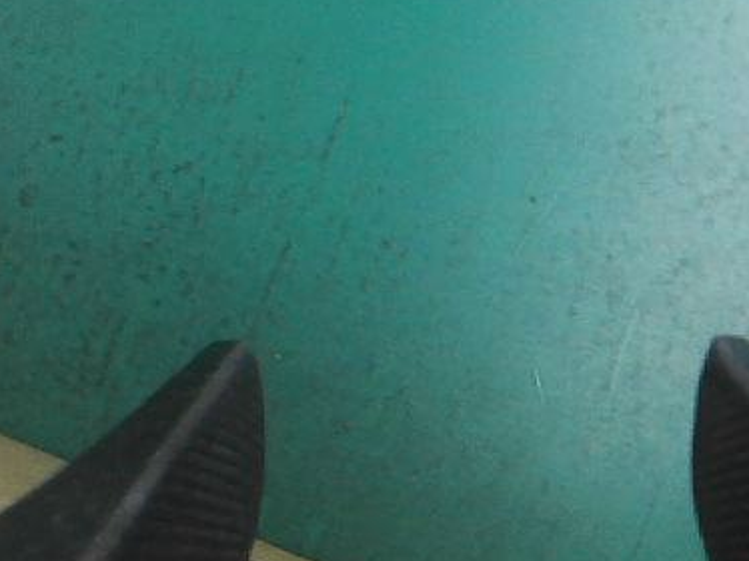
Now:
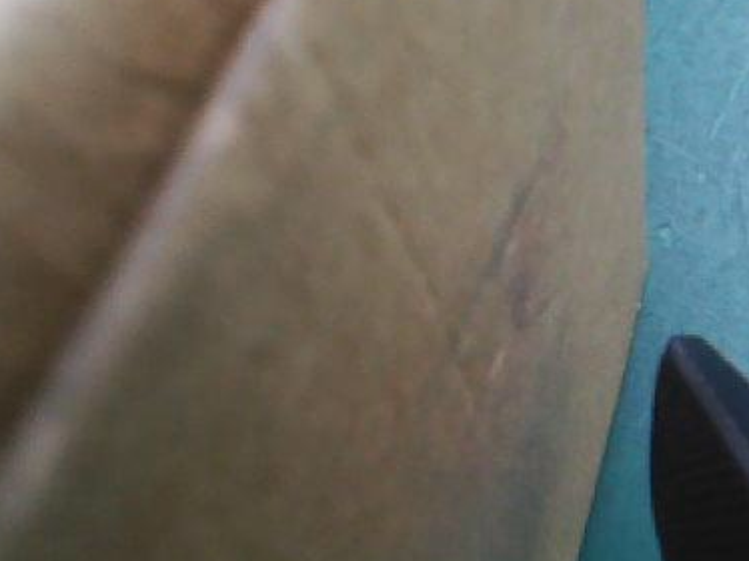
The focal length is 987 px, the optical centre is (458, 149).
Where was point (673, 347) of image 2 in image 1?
on the gripper
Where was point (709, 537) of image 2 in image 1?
on the gripper
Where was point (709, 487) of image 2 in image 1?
on the gripper
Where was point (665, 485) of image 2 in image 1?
on the gripper
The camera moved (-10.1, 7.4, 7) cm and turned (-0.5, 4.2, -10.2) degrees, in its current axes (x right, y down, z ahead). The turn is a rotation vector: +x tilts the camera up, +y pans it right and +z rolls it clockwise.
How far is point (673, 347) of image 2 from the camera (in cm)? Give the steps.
Match in image 1: it moves with the camera, so can't triangulate
Depth ≈ 11.6 cm
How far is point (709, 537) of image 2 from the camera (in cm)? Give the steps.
Match in image 1: it moves with the camera, so can't triangulate
Depth ≈ 9.8 cm
